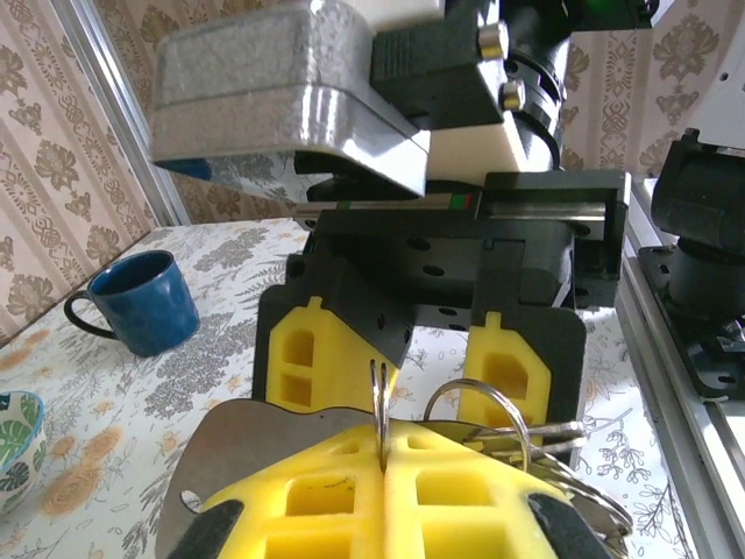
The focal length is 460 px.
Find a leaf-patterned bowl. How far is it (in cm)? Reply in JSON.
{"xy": [21, 408], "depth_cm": 38.2}
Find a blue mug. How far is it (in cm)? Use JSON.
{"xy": [141, 294], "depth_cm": 44.2}
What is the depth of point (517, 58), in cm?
15.1
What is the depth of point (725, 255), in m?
0.34
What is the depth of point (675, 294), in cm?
38.1
